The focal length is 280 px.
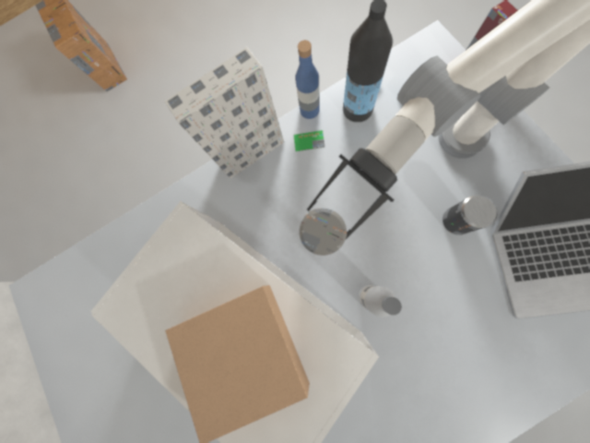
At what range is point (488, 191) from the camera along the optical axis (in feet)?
2.36

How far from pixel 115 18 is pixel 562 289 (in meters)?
3.01

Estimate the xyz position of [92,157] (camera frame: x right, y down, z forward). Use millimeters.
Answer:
(-1382, -437, 1903)

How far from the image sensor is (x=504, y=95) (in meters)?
0.54

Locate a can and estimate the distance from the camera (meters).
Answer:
(469, 215), 0.607 meters

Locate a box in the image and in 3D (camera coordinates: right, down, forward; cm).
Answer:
(230, 113), at (-13.3, -22.2, 57.1)

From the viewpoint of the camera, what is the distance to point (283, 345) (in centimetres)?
42.7

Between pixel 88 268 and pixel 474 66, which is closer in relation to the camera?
pixel 474 66

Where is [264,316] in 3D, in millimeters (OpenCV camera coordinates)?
(-49, 149, 439)

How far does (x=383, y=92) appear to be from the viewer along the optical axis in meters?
0.81

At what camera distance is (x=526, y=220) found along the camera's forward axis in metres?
0.66

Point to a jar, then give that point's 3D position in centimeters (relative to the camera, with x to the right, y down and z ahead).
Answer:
(323, 232), at (4.5, 1.7, 44.9)

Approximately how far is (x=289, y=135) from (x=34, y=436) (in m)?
0.98

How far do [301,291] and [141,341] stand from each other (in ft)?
1.18

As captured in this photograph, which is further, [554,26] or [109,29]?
[109,29]

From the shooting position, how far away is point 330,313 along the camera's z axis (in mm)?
691

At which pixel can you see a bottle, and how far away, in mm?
(307, 82), 667 mm

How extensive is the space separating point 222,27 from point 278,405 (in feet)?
7.76

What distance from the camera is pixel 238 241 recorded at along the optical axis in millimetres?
751

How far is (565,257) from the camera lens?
25.95 inches

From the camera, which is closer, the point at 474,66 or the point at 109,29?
the point at 474,66
